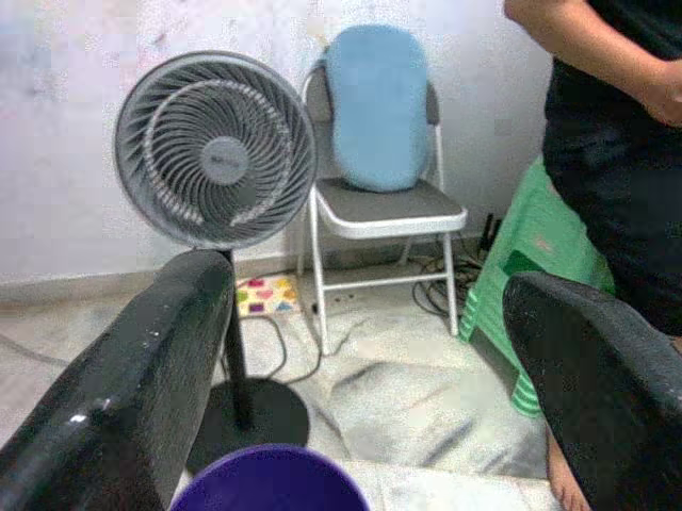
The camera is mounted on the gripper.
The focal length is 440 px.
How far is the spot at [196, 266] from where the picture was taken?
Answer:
Roughly 3 in.
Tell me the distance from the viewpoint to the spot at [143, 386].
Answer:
Roughly 2 in.
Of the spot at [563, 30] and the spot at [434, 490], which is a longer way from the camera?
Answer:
The spot at [434, 490].
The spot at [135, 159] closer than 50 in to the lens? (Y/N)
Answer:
Y.
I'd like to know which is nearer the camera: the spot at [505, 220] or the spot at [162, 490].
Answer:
The spot at [162, 490].
